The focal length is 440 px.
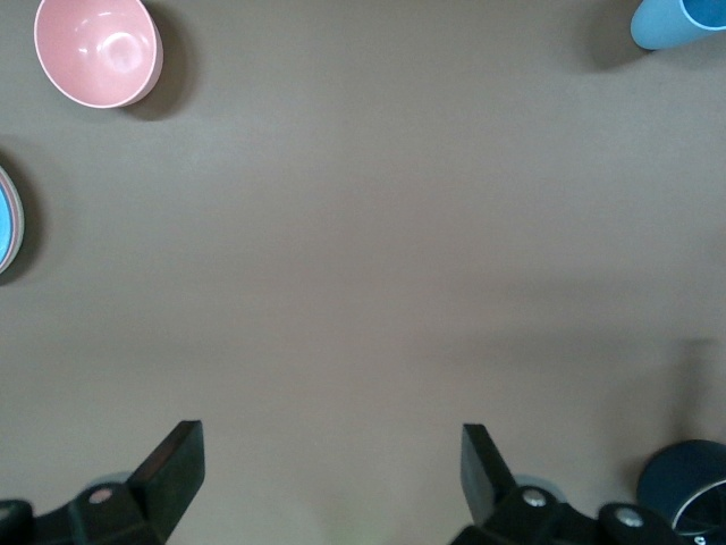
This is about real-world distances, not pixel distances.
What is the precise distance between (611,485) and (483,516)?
634 millimetres

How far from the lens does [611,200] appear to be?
21.23 inches

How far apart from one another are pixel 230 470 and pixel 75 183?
0.447 meters

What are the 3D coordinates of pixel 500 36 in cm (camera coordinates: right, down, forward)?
(15.8, -27.7, 50.9)

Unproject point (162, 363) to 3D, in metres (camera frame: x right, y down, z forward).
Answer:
(-0.282, 0.124, 0.607)

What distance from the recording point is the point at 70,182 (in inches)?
22.16

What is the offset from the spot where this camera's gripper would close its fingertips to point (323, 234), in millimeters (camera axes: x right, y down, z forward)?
(-43, -110, 396)

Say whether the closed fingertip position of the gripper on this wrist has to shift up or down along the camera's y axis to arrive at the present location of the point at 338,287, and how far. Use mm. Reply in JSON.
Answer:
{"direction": "up", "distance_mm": 42}

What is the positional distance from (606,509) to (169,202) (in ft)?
1.883

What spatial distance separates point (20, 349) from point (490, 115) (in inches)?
27.81

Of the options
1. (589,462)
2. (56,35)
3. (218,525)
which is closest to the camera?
(56,35)

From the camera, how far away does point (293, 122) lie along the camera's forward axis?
536mm

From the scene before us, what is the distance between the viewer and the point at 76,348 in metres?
0.608

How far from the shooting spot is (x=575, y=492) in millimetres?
620

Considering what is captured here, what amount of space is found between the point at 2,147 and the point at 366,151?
467 millimetres

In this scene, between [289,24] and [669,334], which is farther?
[669,334]

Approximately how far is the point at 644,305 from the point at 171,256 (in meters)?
0.620

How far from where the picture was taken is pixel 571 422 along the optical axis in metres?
0.599

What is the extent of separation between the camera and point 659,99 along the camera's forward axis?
0.514m

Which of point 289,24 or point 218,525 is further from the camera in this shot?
point 218,525

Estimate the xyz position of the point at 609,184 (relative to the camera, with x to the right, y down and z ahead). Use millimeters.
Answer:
(300, -110, 536)

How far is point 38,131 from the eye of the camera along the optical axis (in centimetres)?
55.2

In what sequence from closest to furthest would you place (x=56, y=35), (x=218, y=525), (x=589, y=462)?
(x=56, y=35) < (x=589, y=462) < (x=218, y=525)

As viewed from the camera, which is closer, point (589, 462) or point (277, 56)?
point (277, 56)

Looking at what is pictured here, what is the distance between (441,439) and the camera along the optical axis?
0.612 meters

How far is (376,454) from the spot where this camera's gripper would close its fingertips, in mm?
497

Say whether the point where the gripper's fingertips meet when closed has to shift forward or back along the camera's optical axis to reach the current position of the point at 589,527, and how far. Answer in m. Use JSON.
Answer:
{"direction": "back", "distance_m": 0.063}
